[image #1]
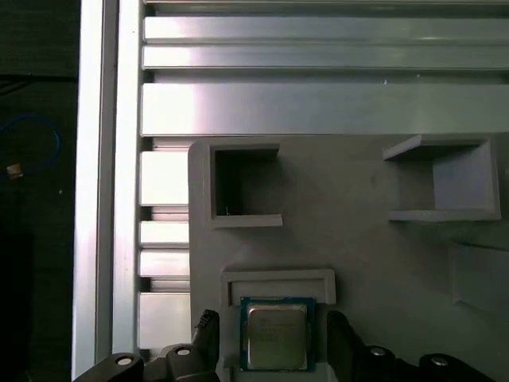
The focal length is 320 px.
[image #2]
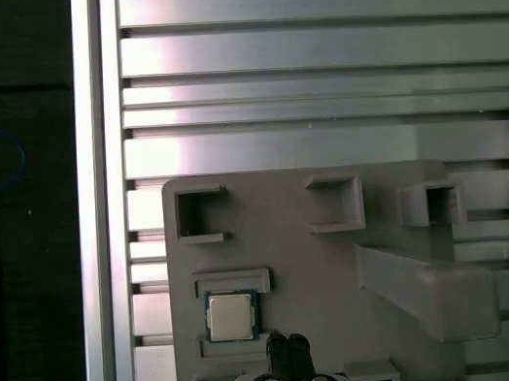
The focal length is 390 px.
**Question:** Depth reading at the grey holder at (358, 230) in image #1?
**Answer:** 0.171m

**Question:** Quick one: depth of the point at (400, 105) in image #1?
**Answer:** 0.181m

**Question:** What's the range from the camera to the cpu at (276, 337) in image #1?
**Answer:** 0.154m

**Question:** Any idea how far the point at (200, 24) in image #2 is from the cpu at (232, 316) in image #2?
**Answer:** 0.226m

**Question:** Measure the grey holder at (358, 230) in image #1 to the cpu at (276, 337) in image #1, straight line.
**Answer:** 0.070m

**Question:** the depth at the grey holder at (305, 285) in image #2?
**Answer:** 0.286m

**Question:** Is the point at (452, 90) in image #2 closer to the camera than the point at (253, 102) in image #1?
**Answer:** no

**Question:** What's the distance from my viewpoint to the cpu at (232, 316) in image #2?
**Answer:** 0.271m

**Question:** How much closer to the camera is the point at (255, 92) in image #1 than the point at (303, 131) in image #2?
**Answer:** 0.119m

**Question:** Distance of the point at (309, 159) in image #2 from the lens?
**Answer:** 0.298m

